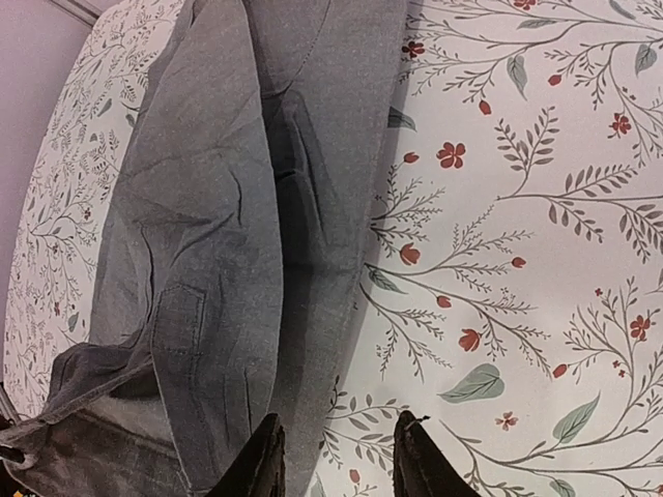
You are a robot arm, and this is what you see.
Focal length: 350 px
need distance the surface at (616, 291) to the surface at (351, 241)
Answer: Around 144 mm
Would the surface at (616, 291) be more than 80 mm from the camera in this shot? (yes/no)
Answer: Yes
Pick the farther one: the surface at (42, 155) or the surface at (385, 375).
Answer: The surface at (42, 155)
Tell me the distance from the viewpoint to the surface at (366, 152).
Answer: Around 182 mm
